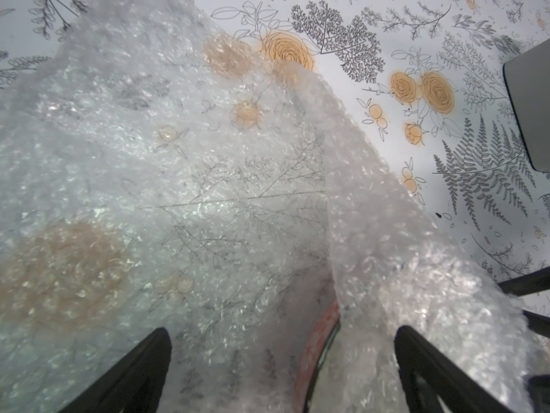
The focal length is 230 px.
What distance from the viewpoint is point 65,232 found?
0.11 meters

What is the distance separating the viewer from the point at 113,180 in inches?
4.64

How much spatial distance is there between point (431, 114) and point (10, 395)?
0.30 m

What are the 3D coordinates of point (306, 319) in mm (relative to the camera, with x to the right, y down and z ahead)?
(18, 61, 135)

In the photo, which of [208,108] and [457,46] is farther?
[457,46]

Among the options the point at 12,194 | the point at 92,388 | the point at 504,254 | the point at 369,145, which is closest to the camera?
the point at 92,388

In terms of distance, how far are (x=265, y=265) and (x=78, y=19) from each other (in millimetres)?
161

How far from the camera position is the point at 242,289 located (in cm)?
12.7

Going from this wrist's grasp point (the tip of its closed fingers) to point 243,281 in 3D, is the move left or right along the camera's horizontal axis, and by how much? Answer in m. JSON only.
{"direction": "left", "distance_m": 0.019}

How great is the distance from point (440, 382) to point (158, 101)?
0.550 feet

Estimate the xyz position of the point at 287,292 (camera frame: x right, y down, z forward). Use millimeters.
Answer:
(7, 46, 134)

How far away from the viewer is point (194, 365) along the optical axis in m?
0.11

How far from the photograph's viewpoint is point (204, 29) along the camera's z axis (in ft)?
0.48

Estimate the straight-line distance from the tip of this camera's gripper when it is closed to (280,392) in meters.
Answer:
0.05

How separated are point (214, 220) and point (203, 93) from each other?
72 mm

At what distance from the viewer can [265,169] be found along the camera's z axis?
0.14m

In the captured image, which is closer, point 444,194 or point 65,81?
point 65,81

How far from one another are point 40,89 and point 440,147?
10.54 inches

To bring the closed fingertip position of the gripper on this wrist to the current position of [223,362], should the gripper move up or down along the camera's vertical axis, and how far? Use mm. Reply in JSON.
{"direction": "down", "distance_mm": 24}

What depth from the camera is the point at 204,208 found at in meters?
0.13

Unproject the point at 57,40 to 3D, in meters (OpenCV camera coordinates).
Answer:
(-0.112, -0.080, 0.121)

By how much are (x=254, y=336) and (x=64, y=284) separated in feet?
0.30

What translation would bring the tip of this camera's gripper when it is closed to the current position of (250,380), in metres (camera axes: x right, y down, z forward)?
(-0.015, 0.034, 0.025)

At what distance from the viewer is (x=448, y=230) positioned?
0.18 meters

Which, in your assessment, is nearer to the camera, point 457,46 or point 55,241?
point 55,241

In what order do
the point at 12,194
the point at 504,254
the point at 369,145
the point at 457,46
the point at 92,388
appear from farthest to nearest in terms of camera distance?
the point at 457,46 > the point at 504,254 > the point at 369,145 > the point at 12,194 > the point at 92,388

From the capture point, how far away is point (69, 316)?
104 millimetres
